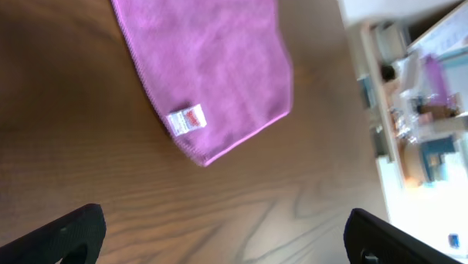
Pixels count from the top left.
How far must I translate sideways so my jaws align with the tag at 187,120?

Left by 34 mm

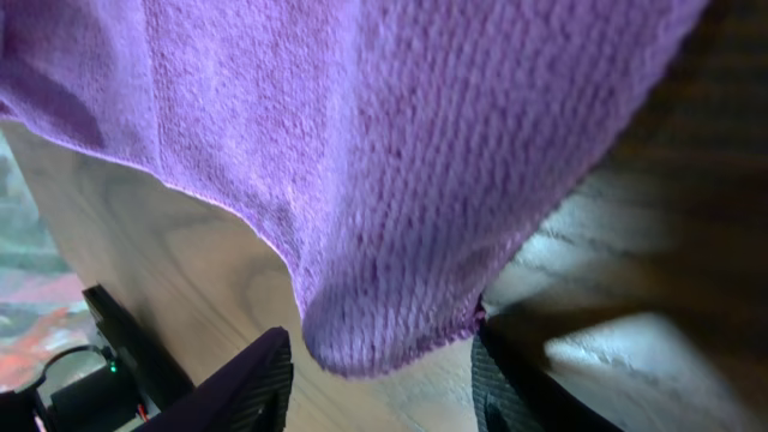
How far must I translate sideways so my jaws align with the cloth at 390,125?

Right by 2 mm

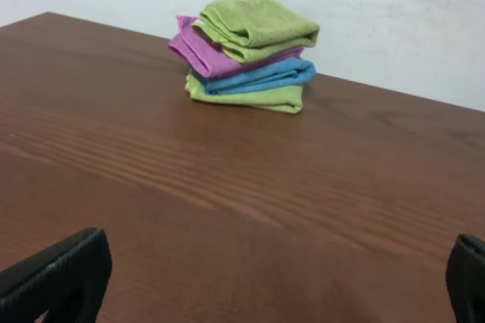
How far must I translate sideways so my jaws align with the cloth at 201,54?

Left by 93 mm

